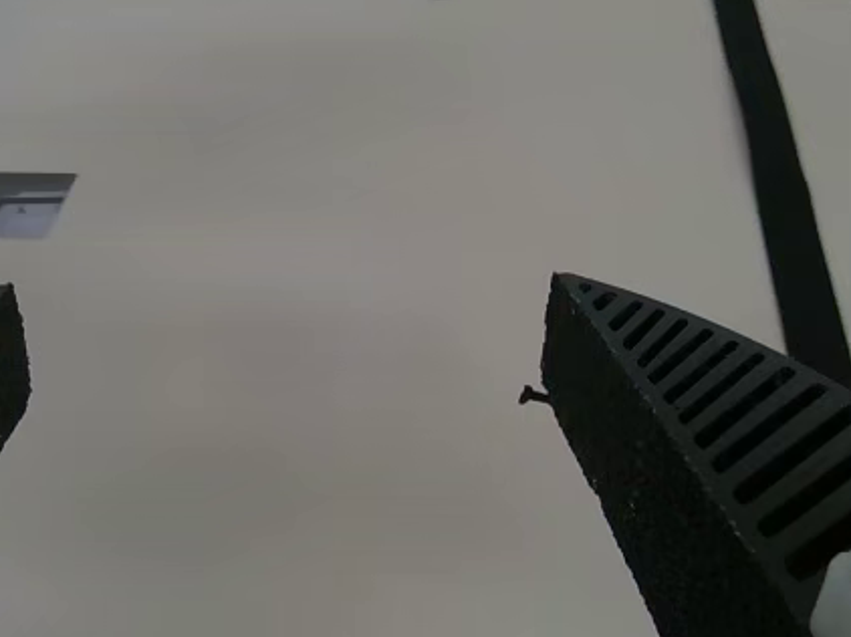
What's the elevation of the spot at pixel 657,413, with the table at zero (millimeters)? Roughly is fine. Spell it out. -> two hundred nine millimetres
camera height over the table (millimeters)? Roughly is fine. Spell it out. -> two hundred ninety millimetres
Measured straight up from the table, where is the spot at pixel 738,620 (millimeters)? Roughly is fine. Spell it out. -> two hundred twelve millimetres
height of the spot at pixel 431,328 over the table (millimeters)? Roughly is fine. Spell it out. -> zero millimetres
